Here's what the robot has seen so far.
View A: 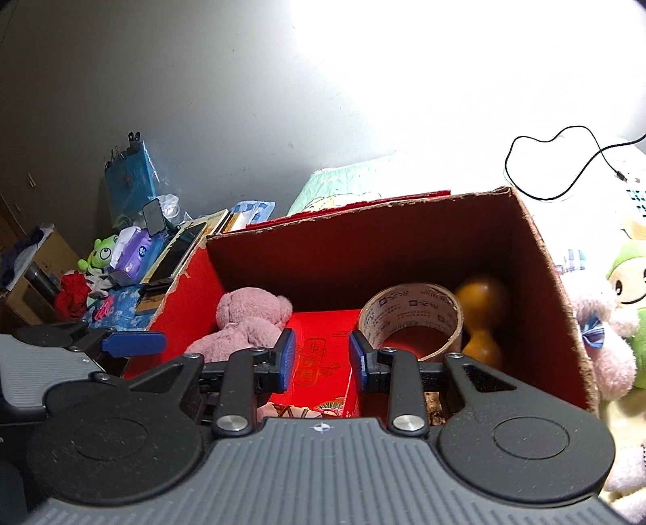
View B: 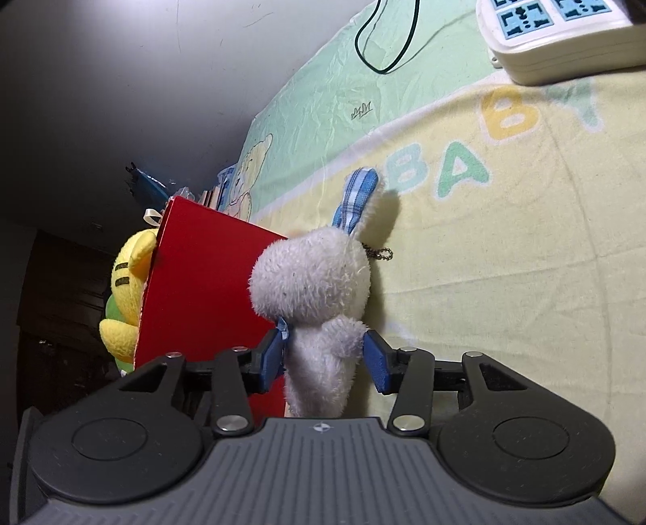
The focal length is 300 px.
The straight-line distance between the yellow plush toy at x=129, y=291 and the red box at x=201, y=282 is 5.7 cm.
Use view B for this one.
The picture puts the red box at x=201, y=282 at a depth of 21.1 cm.
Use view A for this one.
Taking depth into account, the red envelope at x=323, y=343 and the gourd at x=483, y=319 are 13.4 cm apart.
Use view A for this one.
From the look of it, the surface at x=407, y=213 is 22.4 cm from the camera.
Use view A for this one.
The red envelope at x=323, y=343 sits 24.9 cm from the camera.
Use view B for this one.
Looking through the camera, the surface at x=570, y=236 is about 10.0 cm away.
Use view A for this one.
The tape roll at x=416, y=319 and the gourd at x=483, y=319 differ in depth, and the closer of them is the gourd.
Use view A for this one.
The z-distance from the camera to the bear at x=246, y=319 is 24.3 cm.
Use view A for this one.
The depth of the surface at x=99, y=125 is 66.5 cm.
